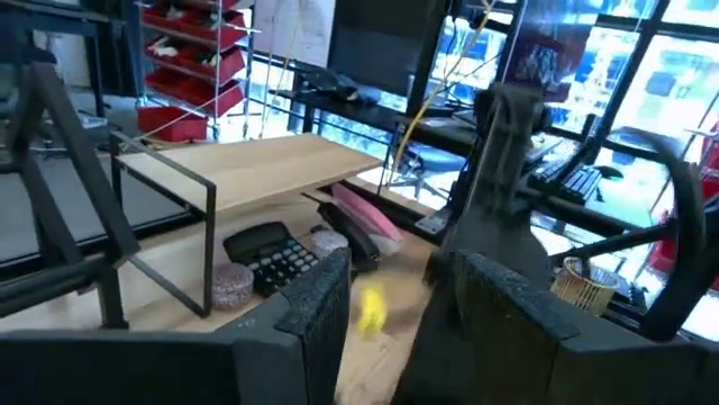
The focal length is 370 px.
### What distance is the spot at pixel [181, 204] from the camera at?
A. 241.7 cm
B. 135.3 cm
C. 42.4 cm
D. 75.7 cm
C. 42.4 cm

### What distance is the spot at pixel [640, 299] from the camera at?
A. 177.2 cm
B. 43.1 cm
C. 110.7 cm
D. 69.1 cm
D. 69.1 cm

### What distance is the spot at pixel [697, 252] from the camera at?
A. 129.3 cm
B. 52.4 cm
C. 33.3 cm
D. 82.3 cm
B. 52.4 cm

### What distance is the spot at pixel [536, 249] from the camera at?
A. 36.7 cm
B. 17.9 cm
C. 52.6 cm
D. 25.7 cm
D. 25.7 cm

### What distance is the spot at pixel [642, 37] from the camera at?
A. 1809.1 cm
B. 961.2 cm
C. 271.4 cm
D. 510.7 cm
C. 271.4 cm

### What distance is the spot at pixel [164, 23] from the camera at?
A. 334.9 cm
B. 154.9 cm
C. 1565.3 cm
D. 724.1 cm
A. 334.9 cm

